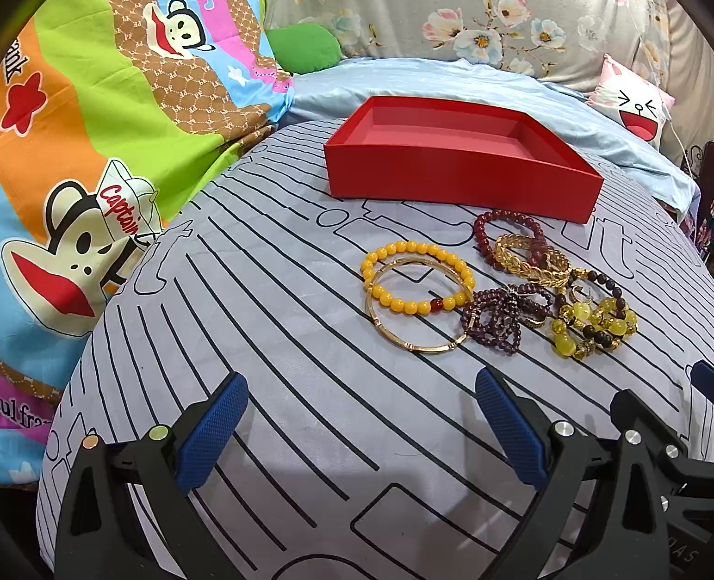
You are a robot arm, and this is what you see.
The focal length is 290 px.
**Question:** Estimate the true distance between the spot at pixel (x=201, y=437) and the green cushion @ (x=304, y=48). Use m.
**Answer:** About 1.212 meters.

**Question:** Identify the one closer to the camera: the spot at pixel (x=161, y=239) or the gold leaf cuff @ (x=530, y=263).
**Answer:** The gold leaf cuff @ (x=530, y=263).

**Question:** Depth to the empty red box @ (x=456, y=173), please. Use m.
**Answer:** About 0.197 meters.

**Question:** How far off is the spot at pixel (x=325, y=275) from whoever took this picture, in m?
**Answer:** About 0.178 meters.

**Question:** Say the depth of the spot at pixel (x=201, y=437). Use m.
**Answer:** About 0.072 meters.

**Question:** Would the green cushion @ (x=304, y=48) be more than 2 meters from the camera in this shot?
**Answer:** Nope.

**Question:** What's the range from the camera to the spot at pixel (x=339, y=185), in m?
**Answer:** About 0.227 meters.

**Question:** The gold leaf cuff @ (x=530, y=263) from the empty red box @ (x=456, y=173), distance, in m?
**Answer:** About 0.089 meters.

